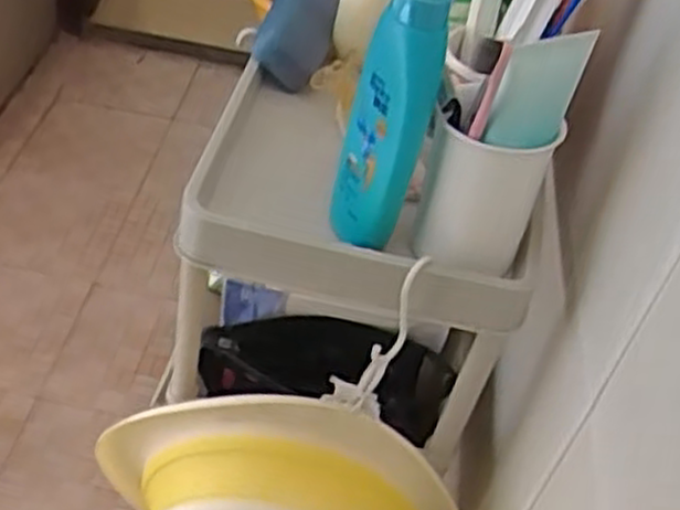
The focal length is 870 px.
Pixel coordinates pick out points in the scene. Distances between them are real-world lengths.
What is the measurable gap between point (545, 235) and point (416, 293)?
95 millimetres

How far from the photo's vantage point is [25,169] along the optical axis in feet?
6.12

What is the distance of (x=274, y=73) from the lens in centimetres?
67.0

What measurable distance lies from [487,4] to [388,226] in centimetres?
19.7

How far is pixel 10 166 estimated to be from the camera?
1.85 meters

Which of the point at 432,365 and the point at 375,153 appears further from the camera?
the point at 432,365

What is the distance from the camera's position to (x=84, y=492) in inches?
51.97

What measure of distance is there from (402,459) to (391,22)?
0.29 meters

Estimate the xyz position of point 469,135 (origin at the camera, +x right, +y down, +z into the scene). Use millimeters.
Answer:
(71, -66, 493)

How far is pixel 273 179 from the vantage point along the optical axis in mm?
710

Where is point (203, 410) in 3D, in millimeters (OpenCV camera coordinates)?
(-97, 111, 604)

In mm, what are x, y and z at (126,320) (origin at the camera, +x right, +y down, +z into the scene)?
(-399, 123, 1581)

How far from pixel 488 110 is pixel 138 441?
35.2 centimetres

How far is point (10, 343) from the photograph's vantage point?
155.4cm

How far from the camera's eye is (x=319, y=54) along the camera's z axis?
69.9cm

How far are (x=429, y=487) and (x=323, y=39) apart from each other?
354 millimetres

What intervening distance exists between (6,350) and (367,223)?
1208 mm

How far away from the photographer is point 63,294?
1638mm

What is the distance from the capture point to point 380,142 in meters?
0.51
